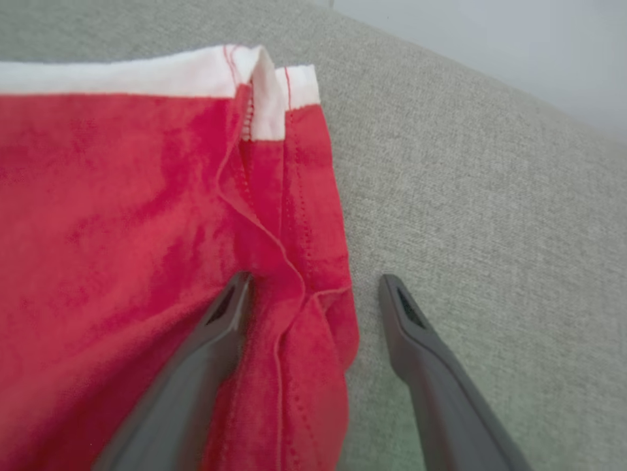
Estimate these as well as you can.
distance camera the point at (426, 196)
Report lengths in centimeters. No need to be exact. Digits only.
11
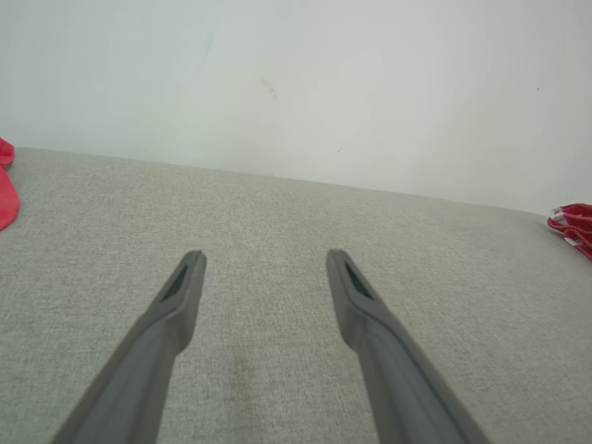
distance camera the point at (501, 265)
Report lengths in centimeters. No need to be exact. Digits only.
34
